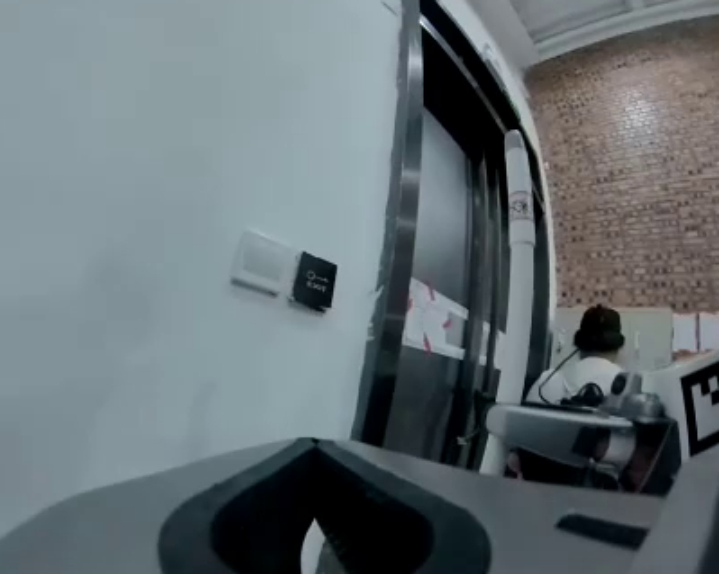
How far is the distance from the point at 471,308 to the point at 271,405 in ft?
4.045

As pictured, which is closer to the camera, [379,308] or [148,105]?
[148,105]

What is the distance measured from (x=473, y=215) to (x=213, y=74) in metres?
1.468

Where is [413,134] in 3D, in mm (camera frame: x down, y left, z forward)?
(-433, -161, 738)

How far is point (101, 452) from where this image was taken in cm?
21.3

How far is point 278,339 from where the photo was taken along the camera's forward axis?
1.411ft

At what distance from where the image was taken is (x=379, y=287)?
0.607 m

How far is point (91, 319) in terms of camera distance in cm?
23.5

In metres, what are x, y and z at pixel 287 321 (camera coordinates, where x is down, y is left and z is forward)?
(0.057, 0.121, 0.445)

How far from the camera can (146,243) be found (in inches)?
11.60

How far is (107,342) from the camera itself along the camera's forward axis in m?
0.246

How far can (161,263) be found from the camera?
0.307 m

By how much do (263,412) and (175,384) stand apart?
6.05 inches

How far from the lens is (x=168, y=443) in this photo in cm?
28.1

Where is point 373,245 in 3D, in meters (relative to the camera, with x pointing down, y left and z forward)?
(-0.093, -0.033, 0.617)

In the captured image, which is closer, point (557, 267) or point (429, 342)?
point (429, 342)

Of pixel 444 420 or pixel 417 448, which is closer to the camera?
pixel 417 448

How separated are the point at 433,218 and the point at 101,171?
1153 mm

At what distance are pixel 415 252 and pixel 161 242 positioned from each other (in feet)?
2.956

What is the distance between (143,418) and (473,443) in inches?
60.90

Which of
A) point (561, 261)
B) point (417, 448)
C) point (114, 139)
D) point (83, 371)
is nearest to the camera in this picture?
point (83, 371)

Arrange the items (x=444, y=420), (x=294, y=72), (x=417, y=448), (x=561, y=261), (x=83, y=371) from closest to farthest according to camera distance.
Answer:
1. (x=83, y=371)
2. (x=294, y=72)
3. (x=417, y=448)
4. (x=444, y=420)
5. (x=561, y=261)

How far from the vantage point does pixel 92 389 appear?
22.3 centimetres
